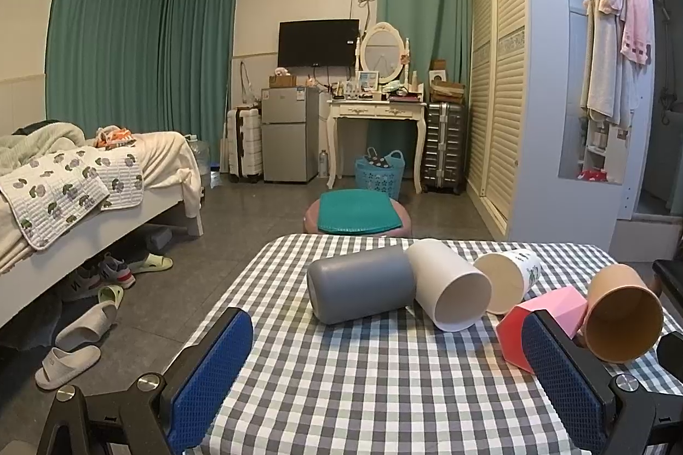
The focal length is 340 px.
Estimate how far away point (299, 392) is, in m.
0.25
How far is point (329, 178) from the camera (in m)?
2.72
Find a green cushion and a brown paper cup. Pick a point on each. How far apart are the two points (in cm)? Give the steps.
Green cushion: at (344, 211), depth ≈ 81.3 cm
Brown paper cup: at (624, 315), depth ≈ 30.9 cm
Gap in the image plane ≈ 39.9 cm
Depth gap = 81.3 - 30.9 = 50.4 cm
Straight-line distance = sqrt(gap in the image plane^2 + depth gap^2) = sqrt(39.9^2 + 50.4^2) = 64.3 cm
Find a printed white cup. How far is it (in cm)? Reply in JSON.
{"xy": [515, 270], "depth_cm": 34.2}
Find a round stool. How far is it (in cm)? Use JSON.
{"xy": [311, 218], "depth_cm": 77.6}
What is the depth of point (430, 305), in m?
0.32
